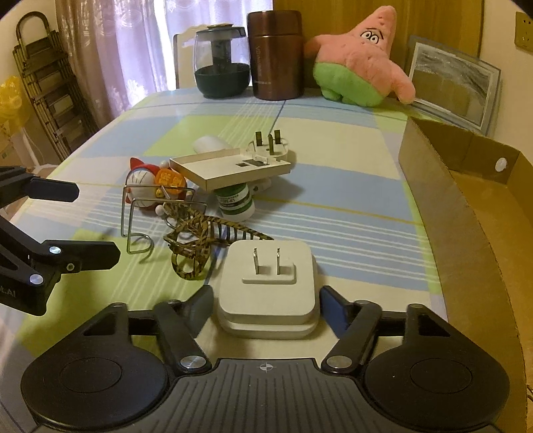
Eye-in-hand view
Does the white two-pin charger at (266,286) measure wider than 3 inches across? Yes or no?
no
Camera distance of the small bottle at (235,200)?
Looks like 8.3 inches.
